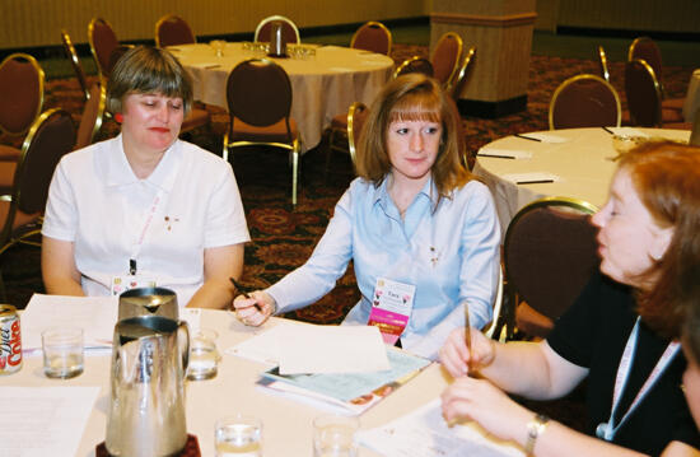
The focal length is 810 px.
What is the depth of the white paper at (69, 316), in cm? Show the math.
Endpoints: (20, 323), (116, 323)
True size ≈ 23.5 cm
Size in pixels = 116 - 20 = 96 px
Distance = focal length · true size / size in pixels = 810 · 23.5 / 96 = 198.3 cm
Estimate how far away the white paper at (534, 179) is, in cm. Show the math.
Endpoints: (505, 179), (558, 176)
True size ≈ 24.4 cm
Size in pixels = √((558 - 505)² + (179 - 176)²) = 53 px
Distance = focal length · true size / size in pixels = 810 · 24.4 / 53 = 372.9 cm
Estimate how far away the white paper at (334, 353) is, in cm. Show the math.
Endpoints: (280, 353), (387, 350)
True size ≈ 24.6 cm
Size in pixels = √((387 - 280)² + (353 - 350)²) = 107 px
Distance = focal length · true size / size in pixels = 810 · 24.6 / 107 = 186.2 cm
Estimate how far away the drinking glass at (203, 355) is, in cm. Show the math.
Endpoints: (207, 330), (201, 381)
True size ≈ 11.3 cm
Size in pixels = √((207 - 201)² + (381 - 330)²) = 51 px
Distance = focal length · true size / size in pixels = 810 · 11.3 / 51 = 179.5 cm
